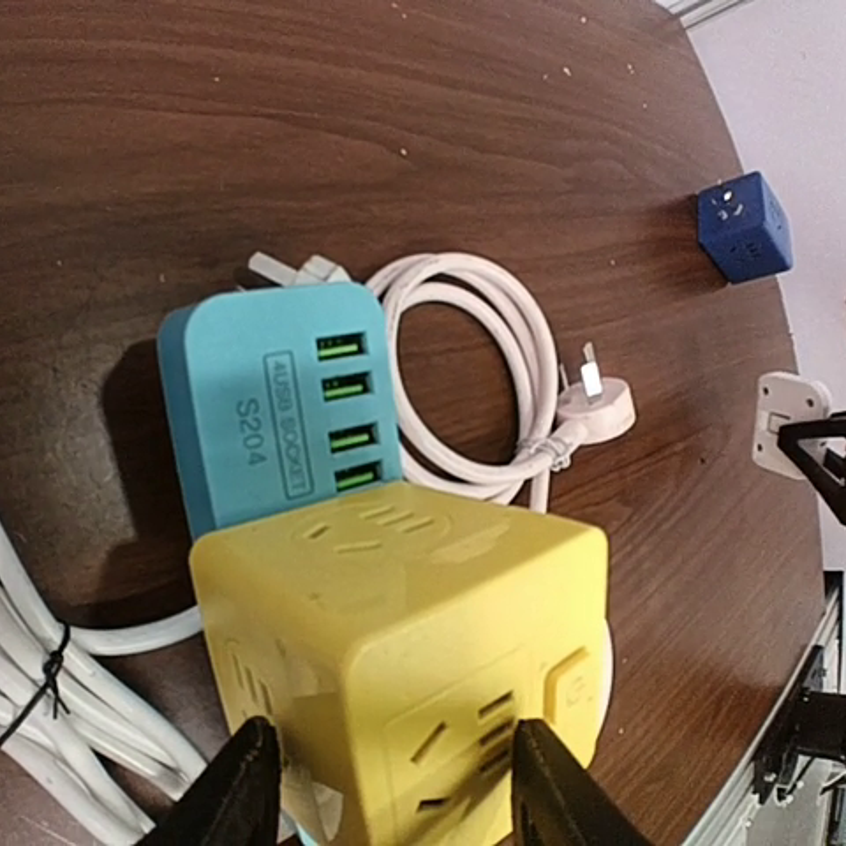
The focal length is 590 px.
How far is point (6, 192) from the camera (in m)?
0.142
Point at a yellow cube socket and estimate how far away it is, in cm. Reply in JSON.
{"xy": [400, 654], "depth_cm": 7.9}
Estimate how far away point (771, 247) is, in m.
0.364
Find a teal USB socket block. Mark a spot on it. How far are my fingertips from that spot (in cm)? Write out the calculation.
Where the fingertips would meet: at (394, 748), depth: about 9.3 cm
Teal USB socket block: at (277, 415), depth: about 12.9 cm
Ahead = object depth - fingertip depth = 12.9 - 9.3 = 3.6 cm
Right of the fingertips: about -2.5 cm
Down from the fingertips: about -5.9 cm
Straight-line distance = sqrt(ahead^2 + right^2 + down^2) = sqrt(3.6^2 + (-2.5)^2 + (-5.9)^2) = 7.3 cm
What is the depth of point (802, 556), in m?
0.490
